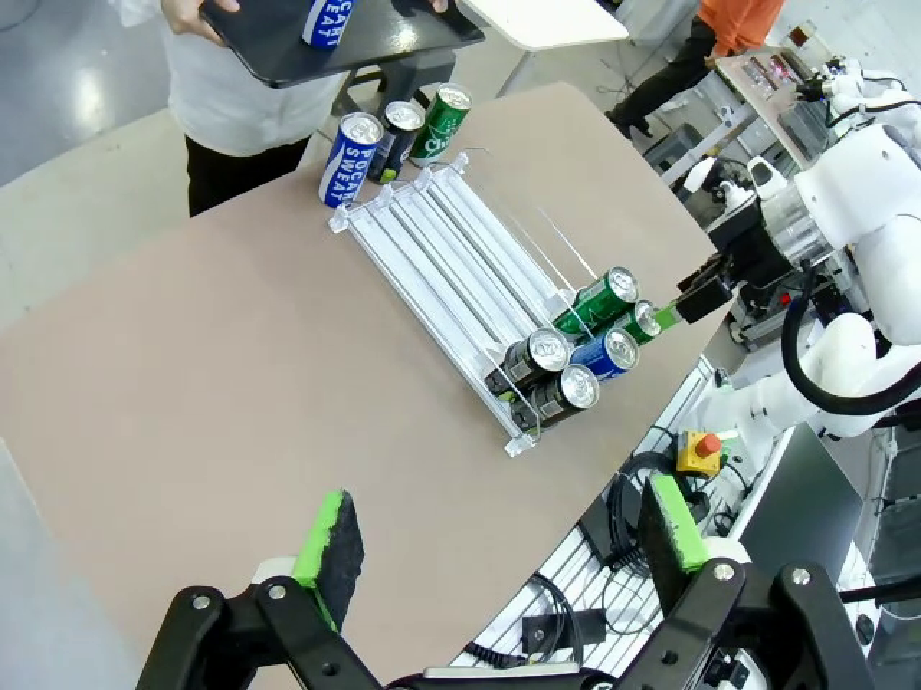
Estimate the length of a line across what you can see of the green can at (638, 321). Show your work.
Actual size ~ 4.5 cm
Opposite edges: (629, 310), (652, 338)
Apparent size = sqrt((652 - 629)**2 + (338 - 310)**2) = 36 px
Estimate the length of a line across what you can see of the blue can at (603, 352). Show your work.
Actual size ~ 5.2 cm
Opposite edges: (595, 338), (618, 376)
Apparent size = sqrt((618 - 595)**2 + (376 - 338)**2) = 44 px
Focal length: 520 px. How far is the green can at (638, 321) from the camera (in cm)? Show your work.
Distance = focal length * actual size / apparent size = 520 * 4.5 / 36 = 65.0 cm
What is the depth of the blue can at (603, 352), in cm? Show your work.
Distance = focal length * actual size / apparent size = 520 * 5.2 / 44 = 61.5 cm
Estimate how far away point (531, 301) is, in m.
0.731
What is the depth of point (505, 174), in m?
0.814
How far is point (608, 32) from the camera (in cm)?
125.7
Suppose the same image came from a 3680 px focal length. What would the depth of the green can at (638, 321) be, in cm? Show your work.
Distance = focal length * actual size / apparent size = 3680 * 4.5 / 36 = 460.0 cm
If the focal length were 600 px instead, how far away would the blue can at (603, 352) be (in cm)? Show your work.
Distance = focal length * actual size / apparent size = 600 * 5.2 / 44 = 70.9 cm
